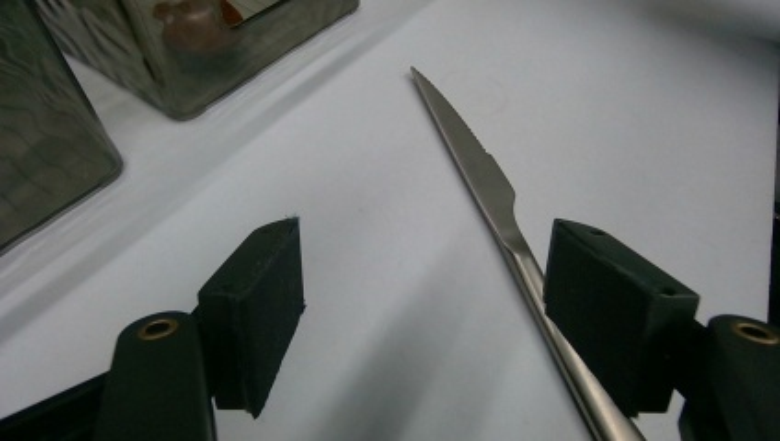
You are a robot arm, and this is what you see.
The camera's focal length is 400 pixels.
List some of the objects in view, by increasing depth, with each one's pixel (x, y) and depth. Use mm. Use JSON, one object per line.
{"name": "gray translucent plastic container", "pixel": [56, 151], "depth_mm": 142}
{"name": "gray translucent plastic container", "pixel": [179, 57], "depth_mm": 169}
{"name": "silver metal knife", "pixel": [493, 193], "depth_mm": 186}

